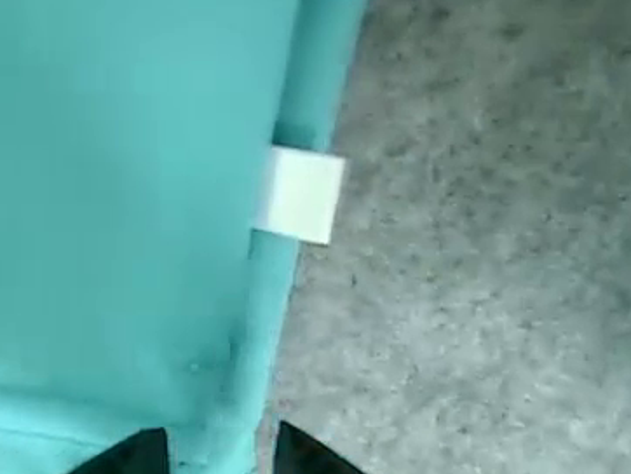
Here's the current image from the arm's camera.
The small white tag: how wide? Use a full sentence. Width-wise, the small white tag comes in at 1.2 centimetres.
